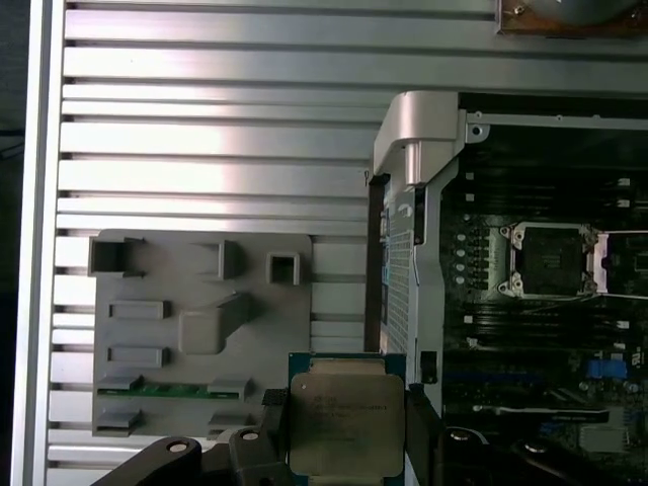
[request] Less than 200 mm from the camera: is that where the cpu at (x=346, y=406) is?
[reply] yes
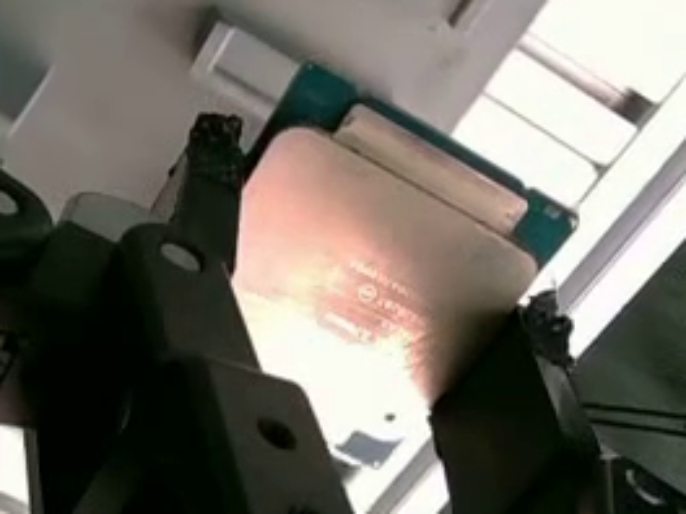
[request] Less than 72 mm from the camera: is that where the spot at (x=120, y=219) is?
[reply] no
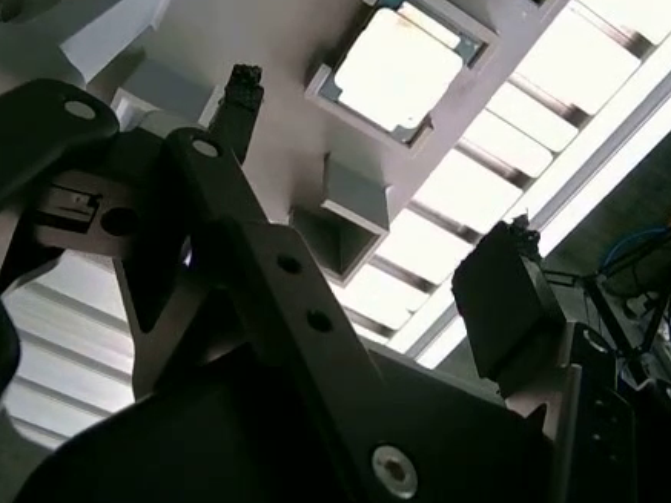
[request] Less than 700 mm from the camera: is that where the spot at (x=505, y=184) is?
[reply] yes
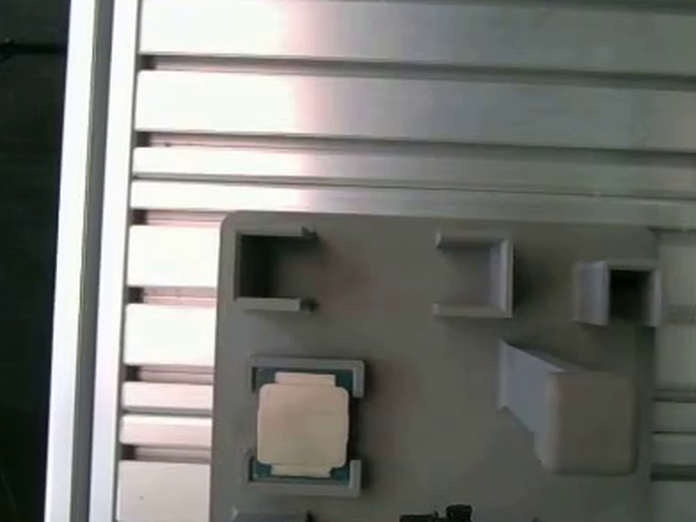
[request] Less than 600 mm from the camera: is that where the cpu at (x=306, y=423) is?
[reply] yes
